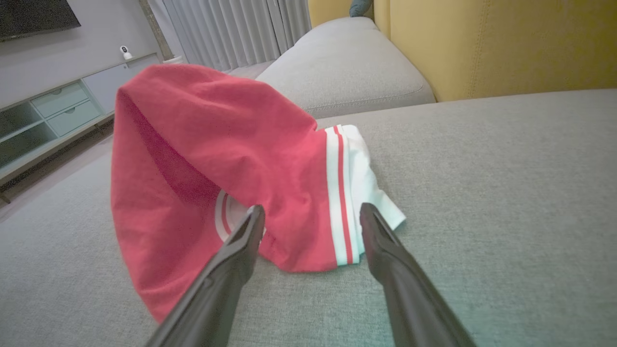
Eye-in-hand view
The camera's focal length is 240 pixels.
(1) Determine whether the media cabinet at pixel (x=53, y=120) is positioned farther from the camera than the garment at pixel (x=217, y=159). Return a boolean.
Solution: true
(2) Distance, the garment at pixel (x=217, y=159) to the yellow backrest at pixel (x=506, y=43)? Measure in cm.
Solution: 49.2
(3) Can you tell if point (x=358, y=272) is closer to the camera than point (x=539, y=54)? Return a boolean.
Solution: true
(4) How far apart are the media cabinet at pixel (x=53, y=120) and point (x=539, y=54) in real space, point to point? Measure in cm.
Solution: 262.1
